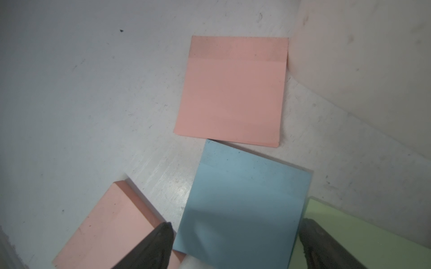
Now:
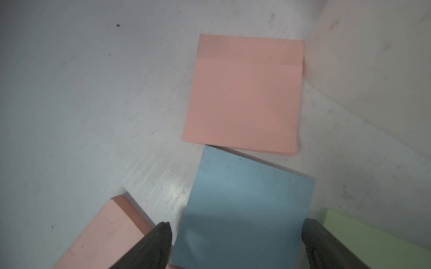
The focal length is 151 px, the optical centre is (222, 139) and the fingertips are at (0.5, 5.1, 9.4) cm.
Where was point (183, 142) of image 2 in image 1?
[176, 135]
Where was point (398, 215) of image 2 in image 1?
[381, 206]
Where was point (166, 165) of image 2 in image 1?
[161, 156]
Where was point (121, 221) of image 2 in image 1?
[123, 202]
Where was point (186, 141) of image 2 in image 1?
[178, 134]
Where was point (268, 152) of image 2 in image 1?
[254, 144]
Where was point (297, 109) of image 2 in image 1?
[282, 103]
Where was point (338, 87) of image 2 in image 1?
[319, 81]
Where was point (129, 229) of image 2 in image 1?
[130, 209]
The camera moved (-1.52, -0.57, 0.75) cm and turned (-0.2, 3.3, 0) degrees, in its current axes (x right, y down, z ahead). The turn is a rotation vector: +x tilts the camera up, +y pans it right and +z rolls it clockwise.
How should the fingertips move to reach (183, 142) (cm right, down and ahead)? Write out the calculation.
In image 1: (176, 135)
Lens distortion: small
With the camera's turn undone = (176, 135) rotated by (0.2, -3.3, 0) degrees = (166, 134)
Shift in x = 166 - 183 = -17 px
Pixels from centre = 166 - 222 = -56 px
Depth = (focal length * move right - pixels from centre * move ahead) / shift = (151 * (-1.52) - (-56) * 0.75) / (-17) = (-229.52 - (-42)) / (-17) = -187.52 / (-17) = 11.0 cm
Right of the camera = (x - centre x) * depth / focal length = (183 - 222) * 11.0 / 151 = -2.8 cm
Down from the camera = (y - centre y) * depth / focal length = (142 - 139) * 11.0 / 151 = 0.2 cm
Offset = (right, down, depth) - fingertips = (-2.8, 0.2, 11.0) - (0.5, 5.1, 9.4) = (-3.3, -4.9, 1.6) cm
Would closing now pinch that exact spot? no
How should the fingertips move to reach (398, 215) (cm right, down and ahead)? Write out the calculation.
In image 1: (381, 206)
Lens distortion: small
With the camera's turn undone = (381, 206) rotated by (0.2, -3.3, 0) degrees = (363, 202)
Shift in x = 363 - 398 = -35 px
Pixels from centre = 363 - 222 = 141 px
Depth = (focal length * move right - pixels from centre * move ahead) / shift = (151 * (-1.52) - 141 * 0.75) / (-35) = (-229.52 - 105.75) / (-35) = -335.27 / (-35) = 9.6 cm
Right of the camera: about 11.2 cm
Down from the camera: about 4.5 cm
Offset = (right, down, depth) - fingertips = (11.2, 4.5, 9.6) - (0.5, 5.1, 9.4) = (10.7, -0.6, 0.2) cm
Would closing now pinch that exact spot? no
